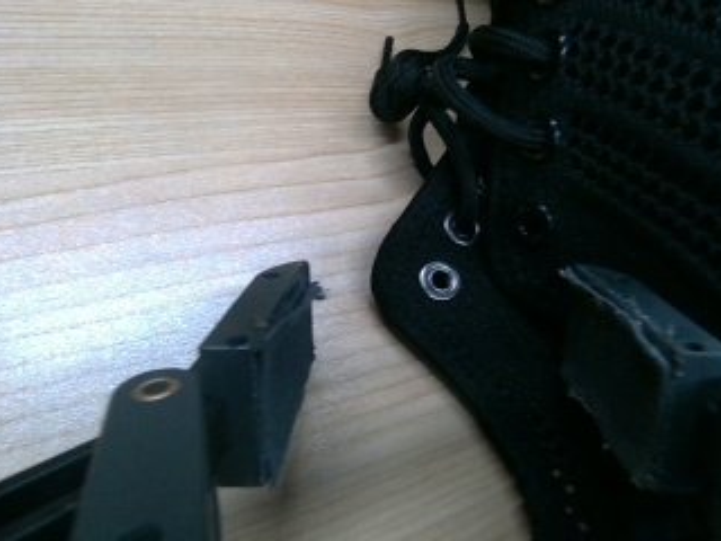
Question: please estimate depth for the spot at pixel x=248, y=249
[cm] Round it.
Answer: That's 13 cm.

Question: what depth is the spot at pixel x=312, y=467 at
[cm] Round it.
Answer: 10 cm, roughly.

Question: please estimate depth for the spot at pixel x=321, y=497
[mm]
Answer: 103 mm from the camera.

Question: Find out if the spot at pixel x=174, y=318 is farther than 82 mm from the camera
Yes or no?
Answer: yes

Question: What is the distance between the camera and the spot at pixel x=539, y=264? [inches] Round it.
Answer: Its depth is about 4 in.

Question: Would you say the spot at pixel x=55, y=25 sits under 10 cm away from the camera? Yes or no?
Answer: no

